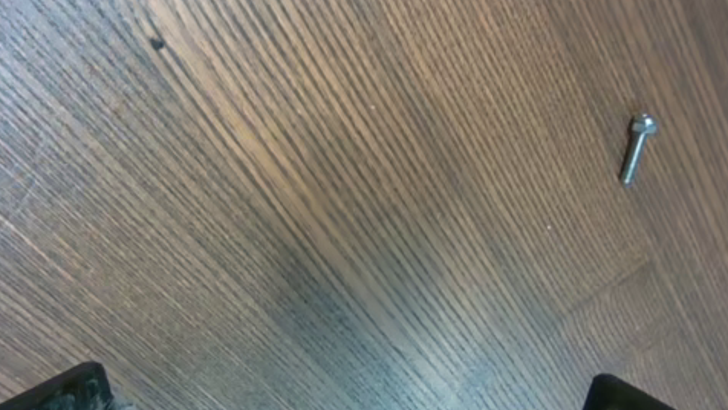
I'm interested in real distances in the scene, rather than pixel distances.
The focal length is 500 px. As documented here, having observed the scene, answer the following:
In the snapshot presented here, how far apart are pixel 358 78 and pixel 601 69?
79mm

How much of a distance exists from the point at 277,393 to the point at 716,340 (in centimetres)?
18.2

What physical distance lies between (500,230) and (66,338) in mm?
137

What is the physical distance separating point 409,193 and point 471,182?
21 mm

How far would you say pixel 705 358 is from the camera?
208 millimetres

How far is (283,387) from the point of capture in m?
0.161

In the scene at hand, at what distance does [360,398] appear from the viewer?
16.9 cm

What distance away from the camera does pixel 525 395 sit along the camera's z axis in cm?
18.8

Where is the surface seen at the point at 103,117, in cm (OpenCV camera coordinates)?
(-6.7, -2.3, 12.7)

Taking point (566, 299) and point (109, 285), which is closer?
point (109, 285)

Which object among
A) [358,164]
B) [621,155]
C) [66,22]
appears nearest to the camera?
[66,22]

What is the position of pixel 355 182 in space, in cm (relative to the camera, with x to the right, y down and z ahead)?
(-0.3, -0.7, 14.8)

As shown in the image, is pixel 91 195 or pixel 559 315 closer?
pixel 91 195

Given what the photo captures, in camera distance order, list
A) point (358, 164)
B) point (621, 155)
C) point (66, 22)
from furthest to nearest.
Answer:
point (621, 155) > point (358, 164) > point (66, 22)

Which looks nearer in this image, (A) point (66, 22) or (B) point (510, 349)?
(A) point (66, 22)

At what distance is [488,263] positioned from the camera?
16.8 centimetres

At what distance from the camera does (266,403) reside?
0.161 m

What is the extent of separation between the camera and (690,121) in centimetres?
17.3

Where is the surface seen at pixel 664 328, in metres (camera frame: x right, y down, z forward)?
(0.120, 0.049, 0.197)

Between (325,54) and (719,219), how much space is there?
161 mm

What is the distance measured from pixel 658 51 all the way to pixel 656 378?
0.131 metres

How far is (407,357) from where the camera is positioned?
170 mm

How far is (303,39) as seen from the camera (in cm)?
13.4
